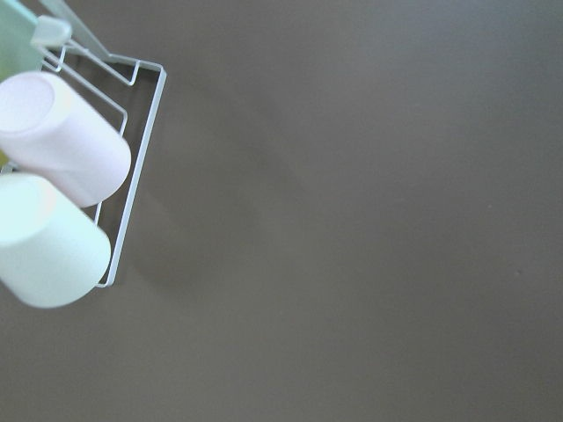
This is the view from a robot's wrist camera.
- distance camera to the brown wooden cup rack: Not in view
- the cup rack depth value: 42.4 centimeters
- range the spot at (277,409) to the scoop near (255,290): No scoop in this image
